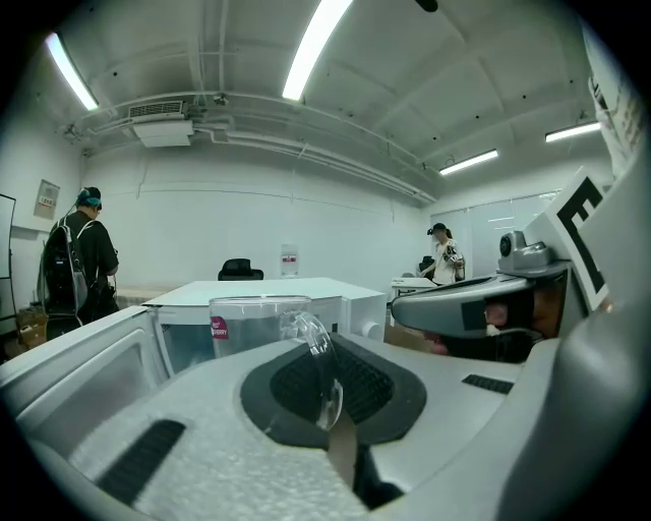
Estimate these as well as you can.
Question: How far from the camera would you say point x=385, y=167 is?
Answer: The depth is 121.5 in.

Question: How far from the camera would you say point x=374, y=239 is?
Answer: The depth is 130.7 in.

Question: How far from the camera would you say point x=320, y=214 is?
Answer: The depth is 108.6 in.

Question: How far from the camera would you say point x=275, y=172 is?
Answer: The depth is 94.2 in.

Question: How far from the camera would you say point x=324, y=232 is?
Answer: The depth is 109.5 in.

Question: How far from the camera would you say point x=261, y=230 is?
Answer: The depth is 90.5 in.

